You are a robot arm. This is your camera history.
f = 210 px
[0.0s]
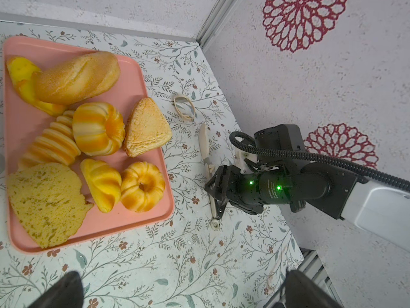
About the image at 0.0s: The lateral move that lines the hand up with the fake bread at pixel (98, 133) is 13.8 cm to the left.
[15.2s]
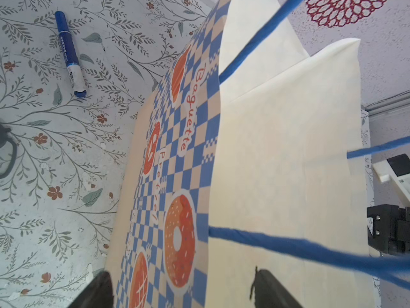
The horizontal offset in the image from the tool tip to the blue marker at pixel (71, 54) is 17.2 cm to the left.
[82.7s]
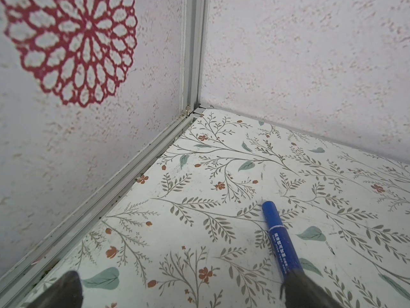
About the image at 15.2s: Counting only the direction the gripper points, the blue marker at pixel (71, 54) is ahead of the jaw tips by 30.3 cm.
